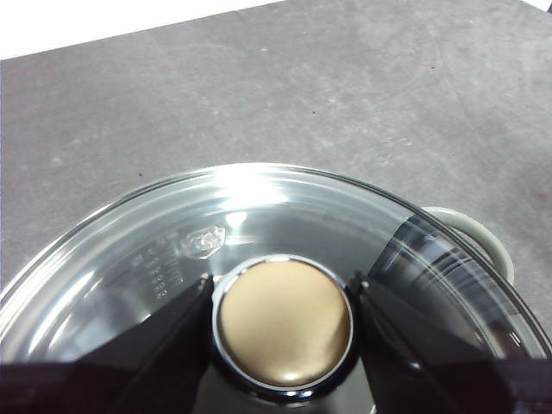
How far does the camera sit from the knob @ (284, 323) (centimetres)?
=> The knob @ (284, 323) sits about 10.5cm away.
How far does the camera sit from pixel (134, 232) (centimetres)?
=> Pixel (134, 232) sits about 20.2cm away.
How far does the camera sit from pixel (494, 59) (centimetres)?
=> Pixel (494, 59) sits about 61.9cm away.
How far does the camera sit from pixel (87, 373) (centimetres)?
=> Pixel (87, 373) sits about 5.8cm away.
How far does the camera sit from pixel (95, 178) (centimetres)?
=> Pixel (95, 178) sits about 38.9cm away.
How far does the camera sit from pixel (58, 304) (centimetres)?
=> Pixel (58, 304) sits about 17.8cm away.
